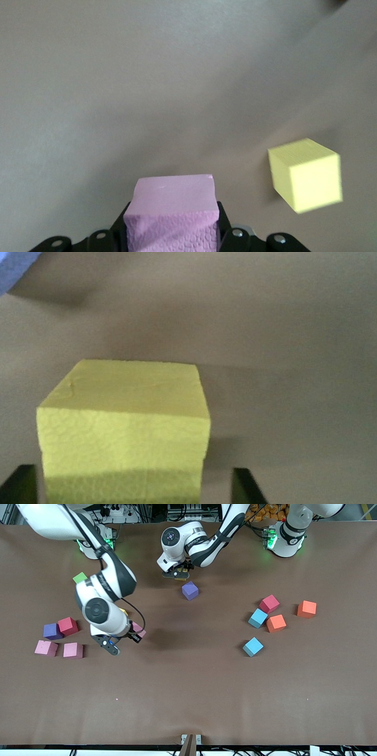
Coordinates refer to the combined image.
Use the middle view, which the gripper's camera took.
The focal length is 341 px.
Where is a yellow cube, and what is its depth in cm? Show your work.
Pixel: (125, 457)
Edges: (41, 452), (203, 462)
Size in the image = √((203 − 41)² + (462 − 452)²) = 162 px
Actual size ≈ 5.5 cm
Depth = focal length × actual size ÷ size in the image = 341 × 5.5 ÷ 162 = 11.6 cm
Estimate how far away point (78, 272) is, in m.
0.152
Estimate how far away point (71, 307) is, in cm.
15.9
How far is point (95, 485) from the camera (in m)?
0.118
